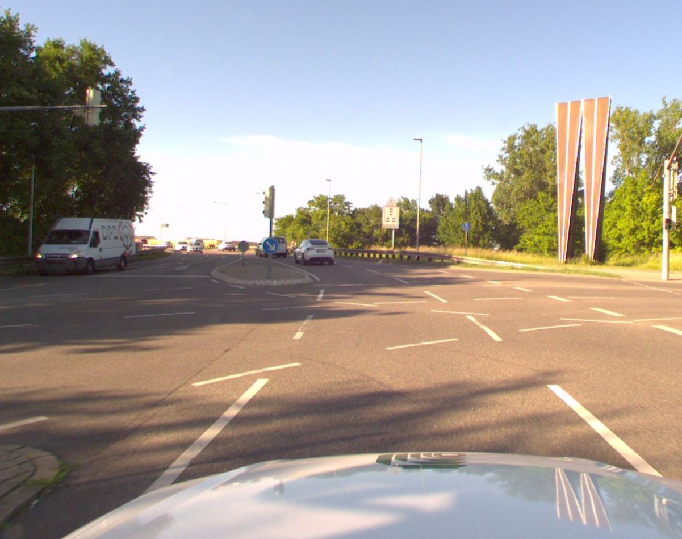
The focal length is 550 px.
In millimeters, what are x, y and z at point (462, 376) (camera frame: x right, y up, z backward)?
(1485, -1269, -6521)

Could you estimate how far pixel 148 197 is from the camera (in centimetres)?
5045

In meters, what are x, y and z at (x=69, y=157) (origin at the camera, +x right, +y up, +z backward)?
(-12.44, 5.22, -27.54)

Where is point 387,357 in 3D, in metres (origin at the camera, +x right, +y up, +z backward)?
(0.68, -1.18, -7.57)

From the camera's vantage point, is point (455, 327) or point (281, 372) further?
point (455, 327)

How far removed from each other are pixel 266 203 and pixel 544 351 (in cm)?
1508

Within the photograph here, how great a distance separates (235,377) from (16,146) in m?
23.6

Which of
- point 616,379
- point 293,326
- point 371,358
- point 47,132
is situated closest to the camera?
point 616,379

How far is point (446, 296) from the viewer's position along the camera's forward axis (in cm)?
1631

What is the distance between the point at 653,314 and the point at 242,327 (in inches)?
349

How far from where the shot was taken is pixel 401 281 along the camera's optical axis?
21.7m

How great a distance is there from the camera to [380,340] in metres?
8.97

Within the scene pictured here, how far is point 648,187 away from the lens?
213 feet

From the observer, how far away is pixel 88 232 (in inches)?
1096

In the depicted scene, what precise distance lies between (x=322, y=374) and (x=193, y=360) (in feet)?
6.45

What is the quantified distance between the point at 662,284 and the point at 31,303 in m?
22.0

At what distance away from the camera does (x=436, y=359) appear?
7419mm

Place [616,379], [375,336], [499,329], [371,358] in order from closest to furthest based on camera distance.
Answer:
[616,379] < [371,358] < [375,336] < [499,329]

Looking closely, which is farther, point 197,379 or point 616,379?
point 197,379

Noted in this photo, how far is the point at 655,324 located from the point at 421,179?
27.9 m

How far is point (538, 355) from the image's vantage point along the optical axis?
7.50 meters

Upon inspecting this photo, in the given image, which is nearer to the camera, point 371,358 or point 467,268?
point 371,358

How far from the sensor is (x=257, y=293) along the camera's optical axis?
17.2 m
